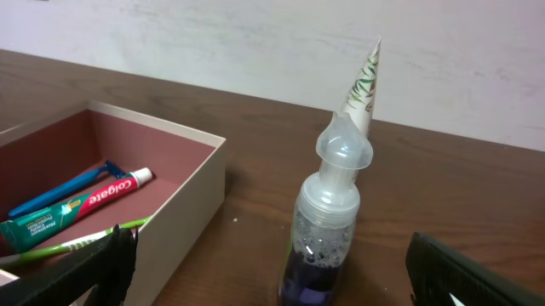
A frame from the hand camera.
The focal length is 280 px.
Q: From the camera's view, a person staring at the toothpaste seen at (29,229) hears 'look at the bottle seen at (328,199)'. Which way do they turn, left or right?
A: Right.
Q: Scanning the photo from right to left, which object comes up first: the bottle seen at (328,199) or the toothpaste seen at (29,229)?
A: The bottle.
Q: For the bottle seen at (328,199) and the toothpaste seen at (29,229) to be equally far from the camera by moving only the toothpaste seen at (29,229), should the toothpaste seen at (29,229) go toward the camera or away from the camera?
A: Toward the camera.
